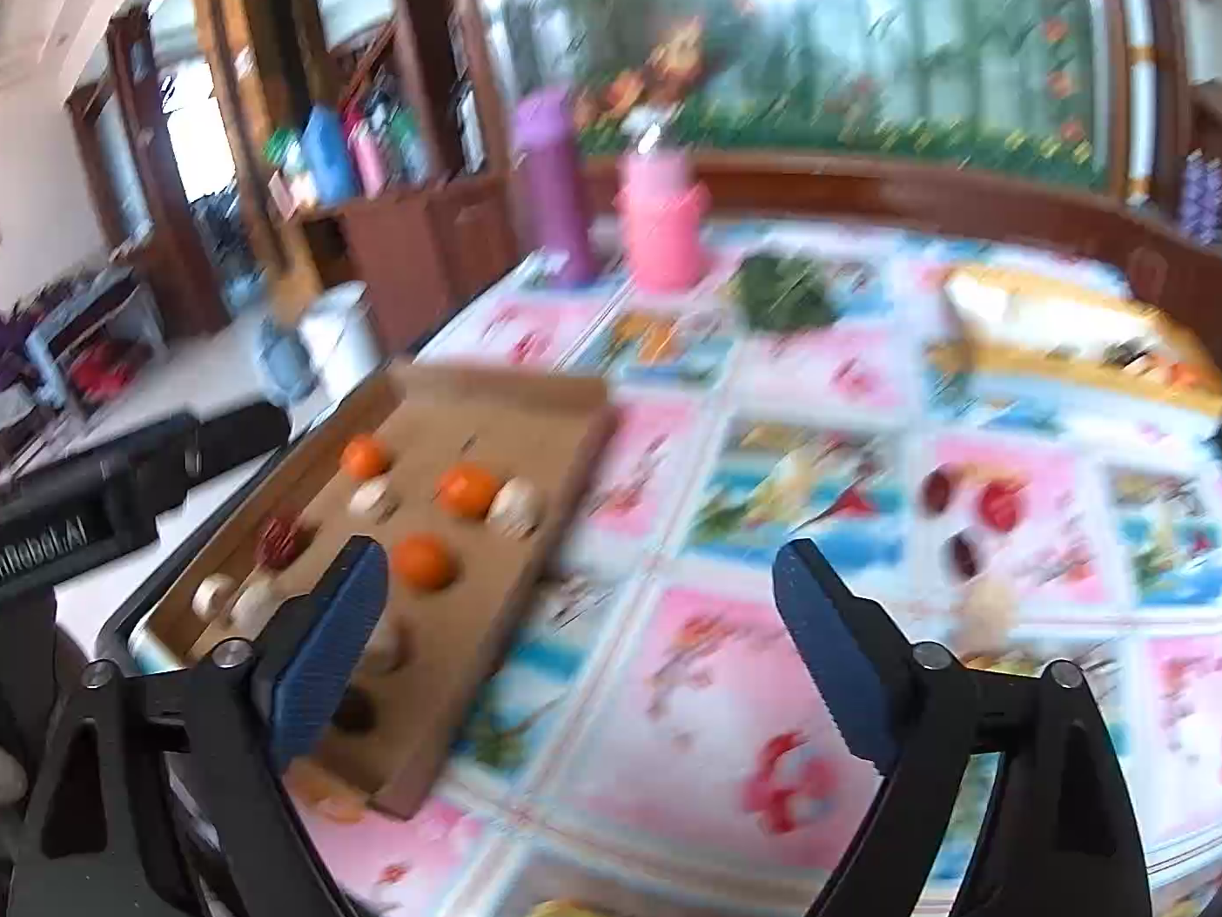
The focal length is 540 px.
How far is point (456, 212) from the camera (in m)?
1.526
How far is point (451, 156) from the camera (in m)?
1.587
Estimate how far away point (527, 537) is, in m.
0.300
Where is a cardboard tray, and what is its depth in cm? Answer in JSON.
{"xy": [541, 427], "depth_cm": 38.4}
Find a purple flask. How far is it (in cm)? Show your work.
Position in the image: (551, 168)
Edges: (527, 194), (583, 184)
Span in the image = √((583 - 527)² + (194 - 184)²) = 57 px
Real span ≈ 6.1 cm
Depth = focal length · real span / span in the image = 540 · 6.1 / 57 = 57.8 cm
